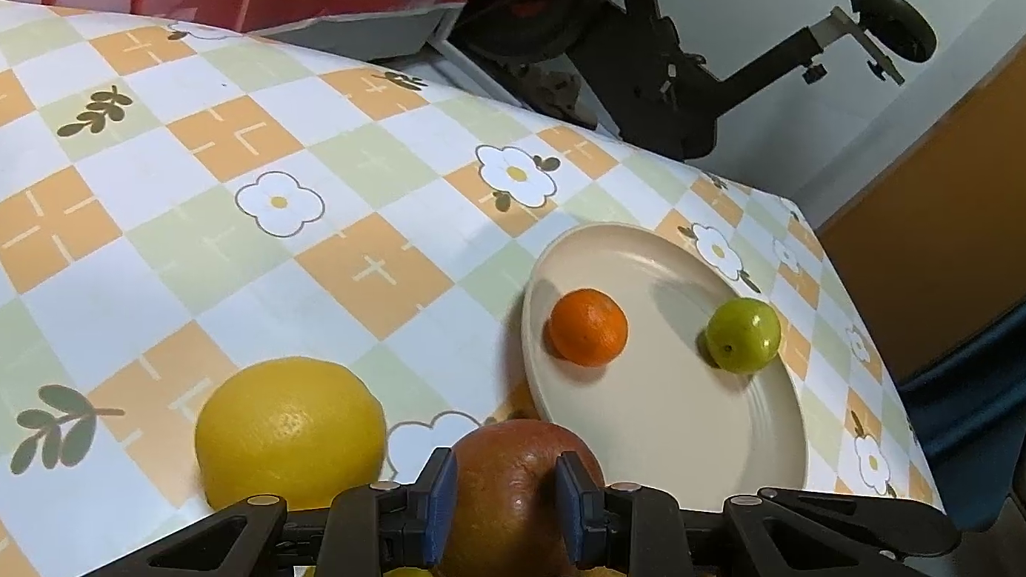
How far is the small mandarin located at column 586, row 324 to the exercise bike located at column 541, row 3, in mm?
Around 1151mm, point to point.
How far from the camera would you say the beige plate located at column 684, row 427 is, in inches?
11.2in.
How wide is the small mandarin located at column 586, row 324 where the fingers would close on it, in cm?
Around 3.8cm, I'd say.
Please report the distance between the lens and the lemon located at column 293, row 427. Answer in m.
0.143m.
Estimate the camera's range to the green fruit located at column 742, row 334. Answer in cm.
The depth is 30.2cm.
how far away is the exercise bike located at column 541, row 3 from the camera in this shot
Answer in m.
Roughly 1.118m from the viewpoint.
